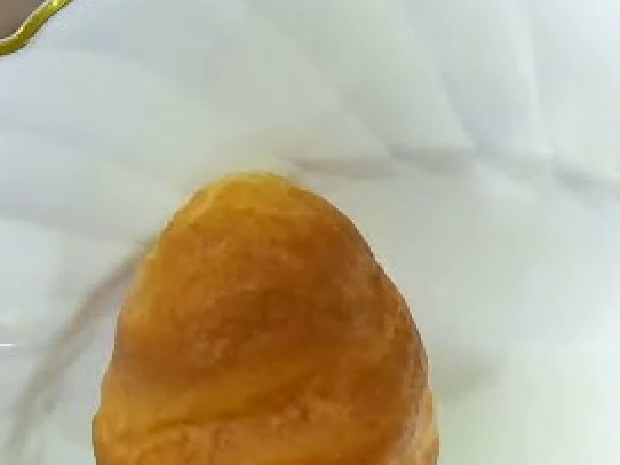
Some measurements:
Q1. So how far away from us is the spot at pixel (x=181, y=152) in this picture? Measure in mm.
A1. Estimated at 108 millimetres.

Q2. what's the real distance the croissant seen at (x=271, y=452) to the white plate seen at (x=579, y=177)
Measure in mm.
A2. 60 millimetres or so.

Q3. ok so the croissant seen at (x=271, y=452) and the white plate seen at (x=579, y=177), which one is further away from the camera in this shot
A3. Farther: the white plate

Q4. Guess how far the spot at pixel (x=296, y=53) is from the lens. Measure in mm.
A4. Depth: 103 millimetres.

